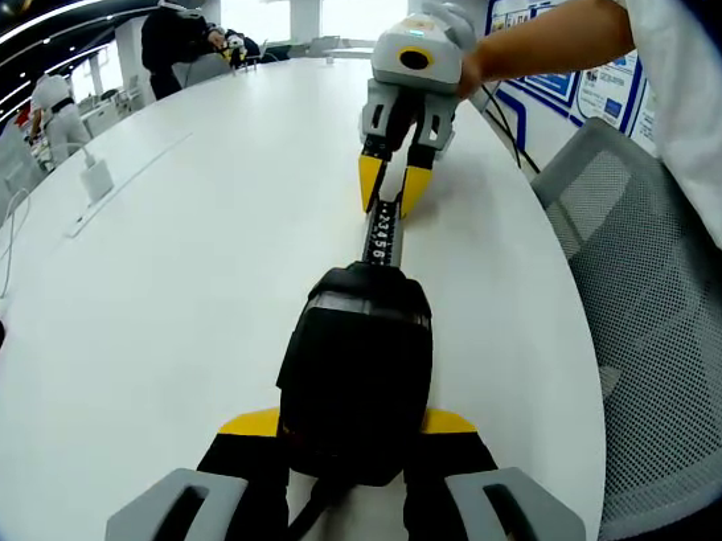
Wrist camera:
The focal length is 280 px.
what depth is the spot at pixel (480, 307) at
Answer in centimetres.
19.1

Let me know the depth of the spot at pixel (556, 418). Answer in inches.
5.2

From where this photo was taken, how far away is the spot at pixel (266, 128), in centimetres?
40.6

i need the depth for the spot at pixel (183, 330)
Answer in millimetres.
159

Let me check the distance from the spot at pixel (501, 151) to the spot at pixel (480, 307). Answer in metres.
0.361

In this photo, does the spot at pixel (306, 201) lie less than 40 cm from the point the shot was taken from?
Yes

